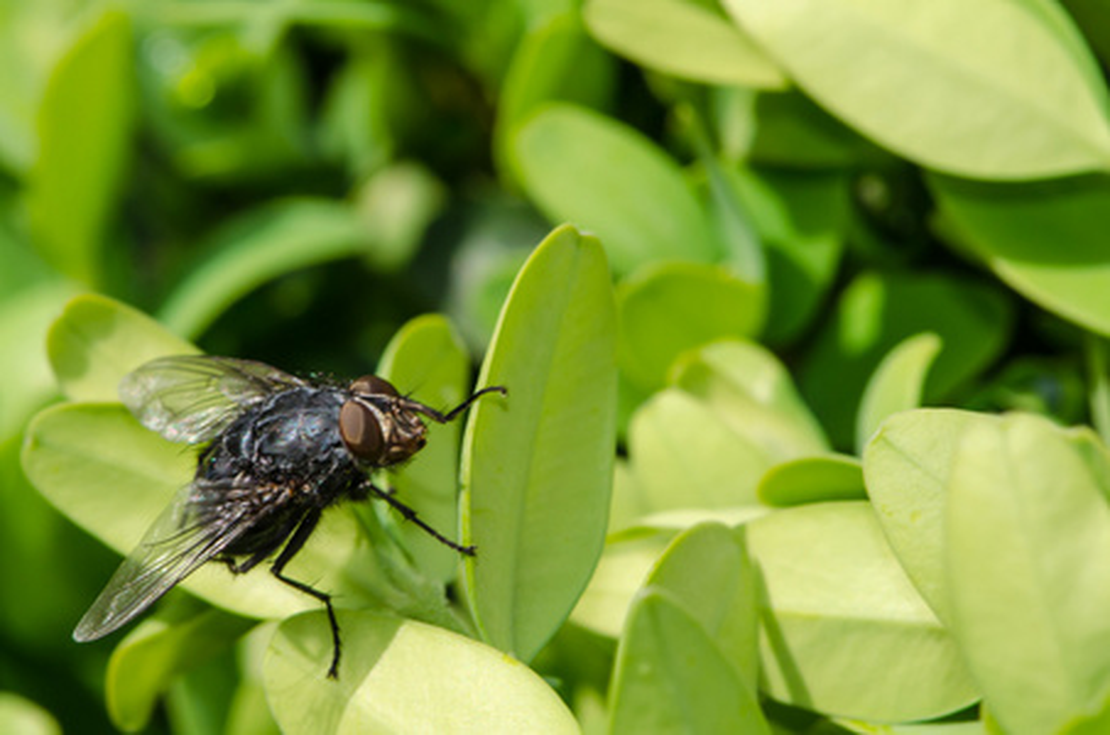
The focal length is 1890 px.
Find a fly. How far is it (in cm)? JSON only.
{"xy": [260, 474], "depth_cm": 7.7}
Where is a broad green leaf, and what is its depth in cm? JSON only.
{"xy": [542, 444], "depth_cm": 6.5}
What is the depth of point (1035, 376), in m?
0.07
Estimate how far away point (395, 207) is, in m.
0.10
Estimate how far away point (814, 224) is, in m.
0.08
